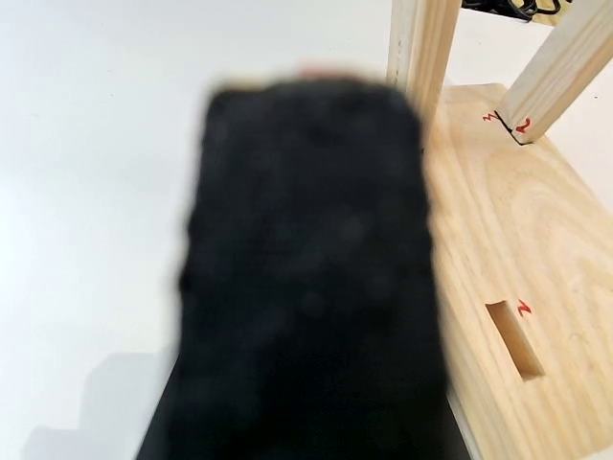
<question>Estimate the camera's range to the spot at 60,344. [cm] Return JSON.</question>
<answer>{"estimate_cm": 14.3}</answer>
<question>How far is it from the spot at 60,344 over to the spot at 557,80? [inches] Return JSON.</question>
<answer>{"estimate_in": 12.5}</answer>
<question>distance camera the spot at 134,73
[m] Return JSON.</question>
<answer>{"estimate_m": 0.243}</answer>
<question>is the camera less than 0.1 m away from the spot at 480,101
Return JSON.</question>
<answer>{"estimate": false}</answer>
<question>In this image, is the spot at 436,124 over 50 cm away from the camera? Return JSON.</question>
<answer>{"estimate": false}</answer>
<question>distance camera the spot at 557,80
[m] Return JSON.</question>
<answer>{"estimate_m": 0.179}</answer>
